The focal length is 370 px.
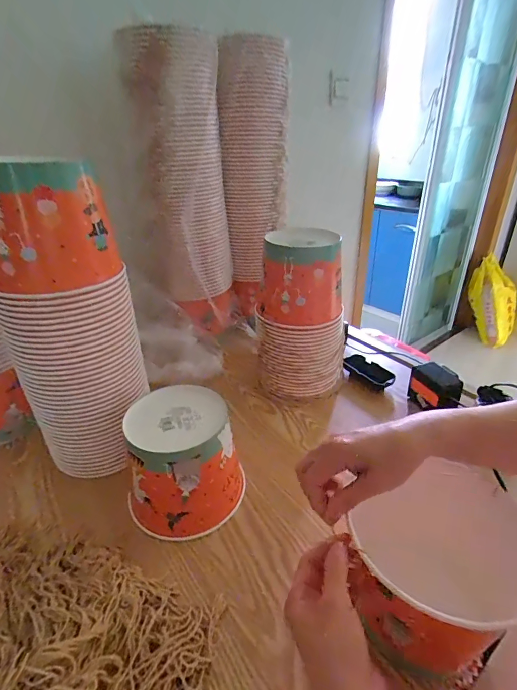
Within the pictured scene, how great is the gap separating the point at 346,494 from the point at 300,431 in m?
0.30

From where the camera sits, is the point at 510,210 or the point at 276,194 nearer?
the point at 276,194

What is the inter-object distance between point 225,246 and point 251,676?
70.6 cm

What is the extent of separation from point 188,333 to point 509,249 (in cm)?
228.7

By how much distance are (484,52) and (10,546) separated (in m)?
2.24

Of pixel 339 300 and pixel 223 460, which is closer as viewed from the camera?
pixel 223 460

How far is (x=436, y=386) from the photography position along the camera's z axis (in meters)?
0.64

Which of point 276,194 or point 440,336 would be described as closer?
point 276,194

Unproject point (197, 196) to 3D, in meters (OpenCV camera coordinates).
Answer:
(-0.118, -0.285, 0.716)

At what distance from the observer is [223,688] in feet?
1.11

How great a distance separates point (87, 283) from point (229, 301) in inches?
18.97

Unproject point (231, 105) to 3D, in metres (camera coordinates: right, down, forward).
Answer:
(-0.055, -0.480, 0.744)

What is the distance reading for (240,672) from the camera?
0.35 m

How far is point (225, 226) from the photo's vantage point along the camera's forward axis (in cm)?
80.3

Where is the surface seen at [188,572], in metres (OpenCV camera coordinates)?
(-0.081, 0.263, 0.431)

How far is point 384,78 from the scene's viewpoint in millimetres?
1425

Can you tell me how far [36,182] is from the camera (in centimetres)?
37.5

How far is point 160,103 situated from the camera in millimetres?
611

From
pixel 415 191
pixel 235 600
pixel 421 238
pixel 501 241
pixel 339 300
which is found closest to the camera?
pixel 235 600

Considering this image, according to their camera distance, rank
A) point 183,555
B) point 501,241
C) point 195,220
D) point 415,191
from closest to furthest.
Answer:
point 183,555
point 195,220
point 501,241
point 415,191

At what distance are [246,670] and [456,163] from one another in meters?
2.21

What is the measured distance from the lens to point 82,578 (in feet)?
1.28

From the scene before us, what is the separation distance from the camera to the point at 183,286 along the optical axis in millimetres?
769
